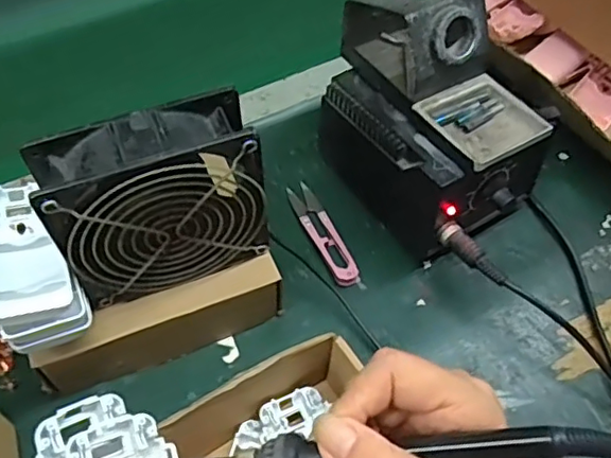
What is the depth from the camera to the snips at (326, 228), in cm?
49.1
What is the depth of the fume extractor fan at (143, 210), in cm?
36.3
